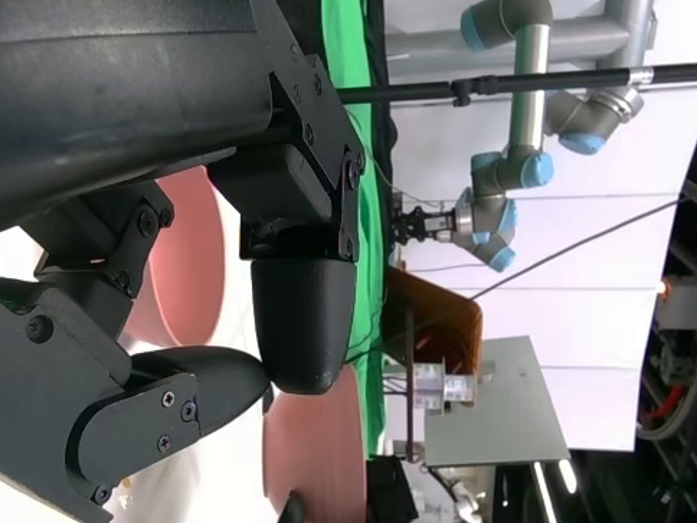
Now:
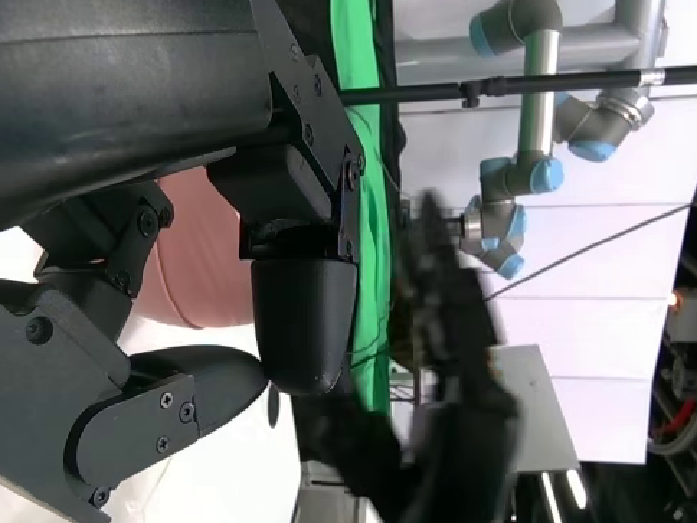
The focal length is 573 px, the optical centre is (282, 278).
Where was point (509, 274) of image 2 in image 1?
[500, 267]
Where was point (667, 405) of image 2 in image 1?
[655, 391]
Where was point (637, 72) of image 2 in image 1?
[626, 71]
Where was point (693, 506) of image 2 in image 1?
[681, 489]
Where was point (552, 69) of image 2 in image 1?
[542, 64]
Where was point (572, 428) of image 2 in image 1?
[561, 417]
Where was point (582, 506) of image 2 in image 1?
[572, 491]
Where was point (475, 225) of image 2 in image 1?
[467, 219]
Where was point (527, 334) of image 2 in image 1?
[519, 326]
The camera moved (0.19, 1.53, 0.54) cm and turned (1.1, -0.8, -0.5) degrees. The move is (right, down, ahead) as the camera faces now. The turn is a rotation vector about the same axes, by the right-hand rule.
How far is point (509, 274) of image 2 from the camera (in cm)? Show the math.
In image 1: (500, 267)
Lens distortion: small
With the camera's turn undone = (500, 267) rotated by (-1.1, 0.8, 0.5) degrees = (509, 280)
Disparity in y = 280 − 274 = 6 px, too small to triangulate
Depth ≈ 157.7 cm
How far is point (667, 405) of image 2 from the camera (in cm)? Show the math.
In image 1: (655, 391)
Lens distortion: small
With the camera's turn undone = (655, 391) rotated by (-1.1, 0.8, 0.5) degrees = (667, 407)
Disparity in y = 407 − 405 = 2 px, too small to triangulate
Depth ≈ 473.8 cm
